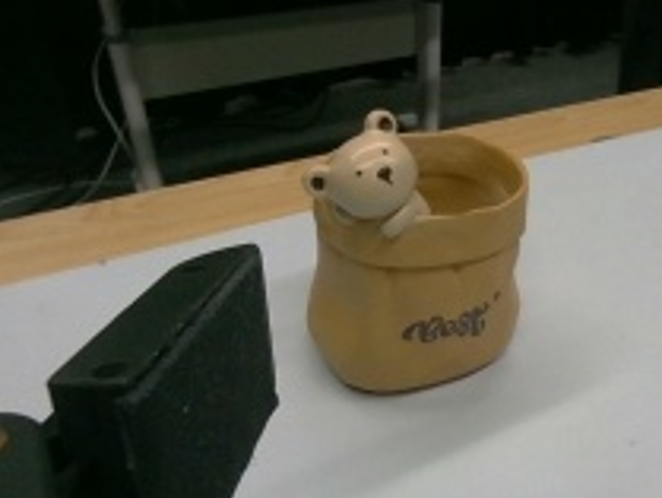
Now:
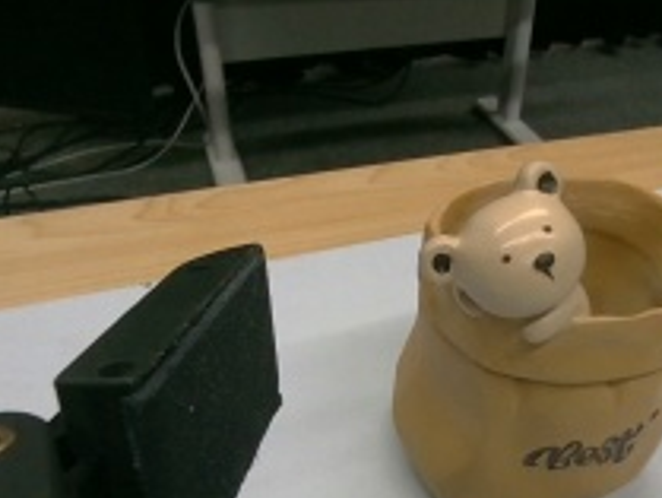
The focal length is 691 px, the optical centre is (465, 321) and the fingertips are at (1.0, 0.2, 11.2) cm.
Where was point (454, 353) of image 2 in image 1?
[340, 258]
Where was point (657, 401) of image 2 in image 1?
[496, 284]
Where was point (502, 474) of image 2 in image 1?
[387, 349]
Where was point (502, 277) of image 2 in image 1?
[358, 187]
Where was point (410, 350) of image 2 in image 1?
[316, 276]
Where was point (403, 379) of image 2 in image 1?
[312, 296]
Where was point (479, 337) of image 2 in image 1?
[354, 240]
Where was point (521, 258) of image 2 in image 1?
[369, 172]
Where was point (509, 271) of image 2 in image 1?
[362, 182]
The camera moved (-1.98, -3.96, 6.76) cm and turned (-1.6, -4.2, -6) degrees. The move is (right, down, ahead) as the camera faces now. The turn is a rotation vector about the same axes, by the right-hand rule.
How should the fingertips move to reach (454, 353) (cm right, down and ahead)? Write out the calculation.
Match in image 1: (340, 258)
Lens distortion: small
Without the rotation = (340, 258) rotated by (1.6, 4.2, 6) degrees = (400, 229)
Parallax in y = 229 − 353 = -124 px
Pixels from centre = 229 − 321 = -92 px
Depth = (focal length × move down − pixels from centre × move ahead) ÷ parallax = (691 × (-3.96) − (-92) × 6.76) ÷ (-124) = (-2736.36 − (-621.92)) ÷ (-124) = -2114.44 ÷ (-124) = 17.1 cm
Right of the camera = (x − centre x) × depth ÷ focal length = (454 − 465) × 17.1 ÷ 691 = -0.3 cm
Down from the camera = (y − centre y) × depth ÷ focal length = (353 − 321) × 17.1 ÷ 691 = 0.8 cm
From the fingertips = (right, down, depth) − fingertips = (-0.3, 0.8, 17.1) − (1.0, 0.2, 11.2) = (-1.3, 0.6, 5.9) cm
Between the fingers? no
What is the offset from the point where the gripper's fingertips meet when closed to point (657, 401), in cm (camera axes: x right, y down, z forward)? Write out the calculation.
Match in image 1: (496, 284)
Lens distortion: small
Without the rotation = (496, 284) rotated by (1.6, 4.2, 6) degrees = (552, 270)
Parallax in y = 270 − 401 = -131 px
Pixels from centre = 270 − 321 = -51 px
Depth = (focal length × move down − pixels from centre × move ahead) ÷ parallax = (691 × (-3.96) − (-51) × 6.76) ÷ (-131) = (-2736.36 − (-344.76)) ÷ (-131) = -2391.6 ÷ (-131) = 18.3 cm
Right of the camera = (x − centre x) × depth ÷ focal length = (657 − 465) × 18.3 ÷ 691 = 5.1 cm
Down from the camera = (y − centre y) × depth ÷ focal length = (401 − 321) × 18.3 ÷ 691 = 2.1 cm
From the fingertips = (right, down, depth) − fingertips = (5.1, 2.1, 18.3) − (1.0, 0.2, 11.2) = (4.1, 1.9, 7.1) cm
Between the fingers? no
